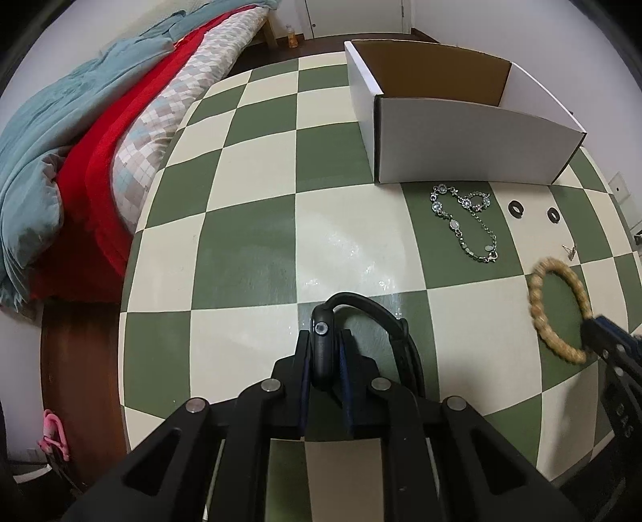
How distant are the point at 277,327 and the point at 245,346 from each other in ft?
0.073

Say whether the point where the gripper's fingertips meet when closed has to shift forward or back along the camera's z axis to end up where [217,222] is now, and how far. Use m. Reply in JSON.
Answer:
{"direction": "forward", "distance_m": 0.035}

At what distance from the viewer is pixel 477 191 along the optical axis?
5.67 inches

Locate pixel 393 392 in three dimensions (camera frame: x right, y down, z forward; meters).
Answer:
(0.023, 0.039, 0.071)

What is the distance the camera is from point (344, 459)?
0.101 meters

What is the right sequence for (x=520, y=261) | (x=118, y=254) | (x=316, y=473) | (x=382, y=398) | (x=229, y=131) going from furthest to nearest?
(x=118, y=254), (x=229, y=131), (x=520, y=261), (x=316, y=473), (x=382, y=398)

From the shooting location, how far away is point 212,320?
0.140 meters

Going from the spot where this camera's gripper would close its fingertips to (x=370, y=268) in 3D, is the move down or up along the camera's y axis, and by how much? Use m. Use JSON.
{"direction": "up", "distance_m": 0.037}

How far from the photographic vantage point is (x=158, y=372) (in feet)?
0.431

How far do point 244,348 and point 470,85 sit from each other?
0.301m

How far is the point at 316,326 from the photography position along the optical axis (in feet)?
0.353

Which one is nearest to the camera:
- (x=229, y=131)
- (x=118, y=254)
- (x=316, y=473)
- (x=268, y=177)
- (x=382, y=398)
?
(x=382, y=398)

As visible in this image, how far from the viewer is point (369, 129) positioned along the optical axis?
0.435ft

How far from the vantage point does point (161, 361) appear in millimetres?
134

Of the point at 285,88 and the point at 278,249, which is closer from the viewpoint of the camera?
the point at 278,249

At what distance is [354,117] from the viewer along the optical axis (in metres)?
0.189

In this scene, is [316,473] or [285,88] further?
[285,88]

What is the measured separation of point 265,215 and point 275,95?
0.176 m

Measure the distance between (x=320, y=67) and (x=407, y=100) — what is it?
0.244m

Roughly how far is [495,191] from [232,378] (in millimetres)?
217

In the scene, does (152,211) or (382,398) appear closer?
(382,398)

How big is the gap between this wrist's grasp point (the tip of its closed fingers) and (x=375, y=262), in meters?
0.051

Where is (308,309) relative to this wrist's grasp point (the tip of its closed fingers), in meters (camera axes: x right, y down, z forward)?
(-0.008, -0.014, 0.003)

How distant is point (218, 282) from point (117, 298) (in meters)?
0.487

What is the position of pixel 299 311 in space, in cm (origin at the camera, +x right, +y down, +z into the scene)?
(-1.3, 2.1, 13.4)

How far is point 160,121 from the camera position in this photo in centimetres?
26.3

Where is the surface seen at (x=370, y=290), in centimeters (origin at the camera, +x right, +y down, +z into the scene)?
(2.6, 1.0, 13.3)
